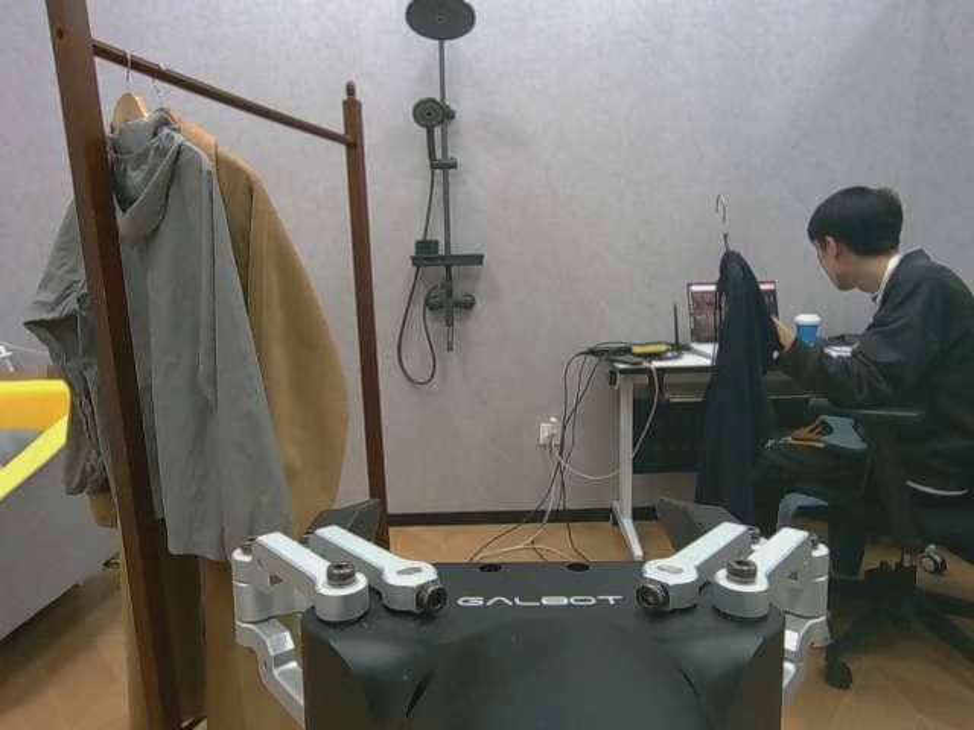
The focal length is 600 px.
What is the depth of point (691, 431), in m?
2.256
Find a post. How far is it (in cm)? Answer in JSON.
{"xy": [107, 326], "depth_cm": 90.0}
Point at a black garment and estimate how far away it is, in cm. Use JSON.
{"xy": [735, 402], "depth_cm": 111.2}
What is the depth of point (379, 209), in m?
2.350
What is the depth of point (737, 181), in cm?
233.3
